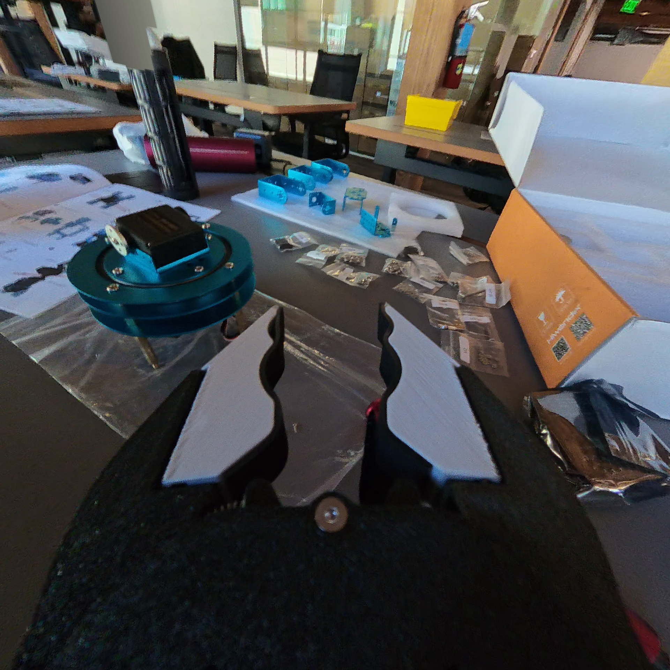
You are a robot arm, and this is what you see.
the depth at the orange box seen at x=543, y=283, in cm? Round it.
about 27cm
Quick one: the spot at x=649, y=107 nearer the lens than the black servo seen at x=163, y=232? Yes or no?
no
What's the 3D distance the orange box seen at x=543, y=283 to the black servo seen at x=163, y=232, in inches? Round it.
about 13in
